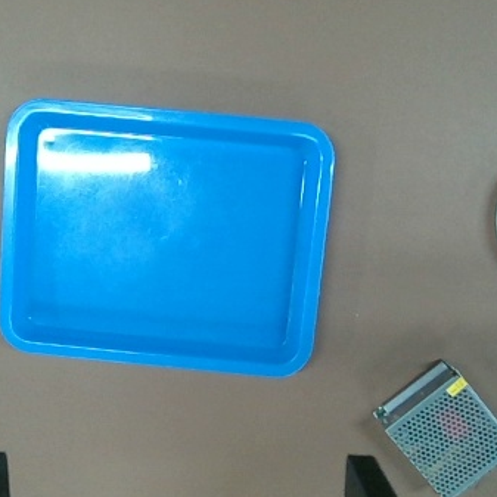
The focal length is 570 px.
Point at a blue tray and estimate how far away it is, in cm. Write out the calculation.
Pixel: (164, 233)
Opposite edges: (3, 222), (323, 252)
Apparent span = sqrt((323 - 3)^2 + (252 - 222)^2) = 321 px
True span ≈ 33.4 cm
Depth = focal length * true span / apparent span = 570 * 33.4 / 321 = 59.3 cm
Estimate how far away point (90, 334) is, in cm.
62.5
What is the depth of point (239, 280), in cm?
62.1
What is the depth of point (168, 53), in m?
0.593
